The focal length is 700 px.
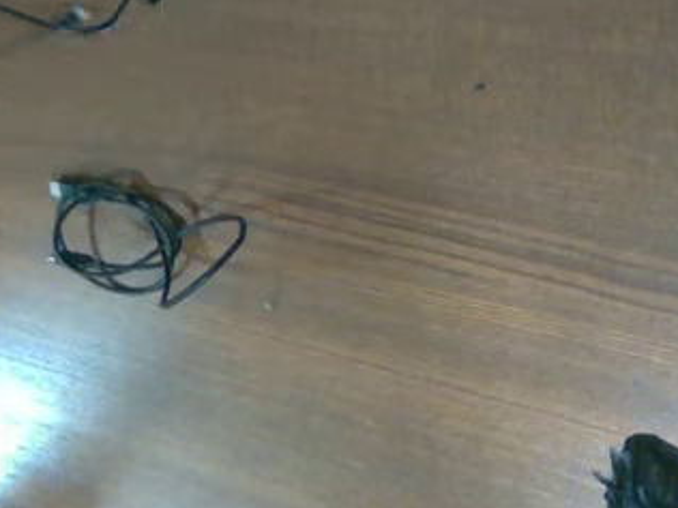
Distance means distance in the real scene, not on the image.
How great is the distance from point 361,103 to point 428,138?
4.7 centimetres

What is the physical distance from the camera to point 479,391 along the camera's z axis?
16.62 inches

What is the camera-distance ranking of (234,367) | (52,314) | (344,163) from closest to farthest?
(344,163)
(234,367)
(52,314)

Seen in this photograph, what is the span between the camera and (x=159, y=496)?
1.618 feet

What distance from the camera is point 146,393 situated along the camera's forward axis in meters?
0.492

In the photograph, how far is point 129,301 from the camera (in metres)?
0.492

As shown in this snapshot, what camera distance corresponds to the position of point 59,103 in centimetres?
50.2

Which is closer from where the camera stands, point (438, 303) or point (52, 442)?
point (438, 303)

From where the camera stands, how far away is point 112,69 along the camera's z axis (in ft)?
1.595

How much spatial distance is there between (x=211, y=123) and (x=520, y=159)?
202 millimetres

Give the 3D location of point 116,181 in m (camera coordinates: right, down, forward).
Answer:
(-0.161, -0.053, 0.490)

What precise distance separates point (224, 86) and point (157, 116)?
0.181 ft

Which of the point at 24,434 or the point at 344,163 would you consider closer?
the point at 344,163

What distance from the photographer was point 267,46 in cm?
45.0

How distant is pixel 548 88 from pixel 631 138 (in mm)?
52

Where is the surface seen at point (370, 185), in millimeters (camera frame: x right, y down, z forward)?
(19, -43, 435)

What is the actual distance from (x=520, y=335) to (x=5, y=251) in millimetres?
383

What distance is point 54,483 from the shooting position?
20.53 inches

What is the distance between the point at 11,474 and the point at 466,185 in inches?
16.12

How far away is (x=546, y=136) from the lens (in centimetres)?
40.2

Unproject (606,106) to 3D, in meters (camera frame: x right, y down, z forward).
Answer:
(0.147, -0.082, 0.392)

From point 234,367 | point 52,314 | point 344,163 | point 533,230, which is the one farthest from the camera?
point 52,314
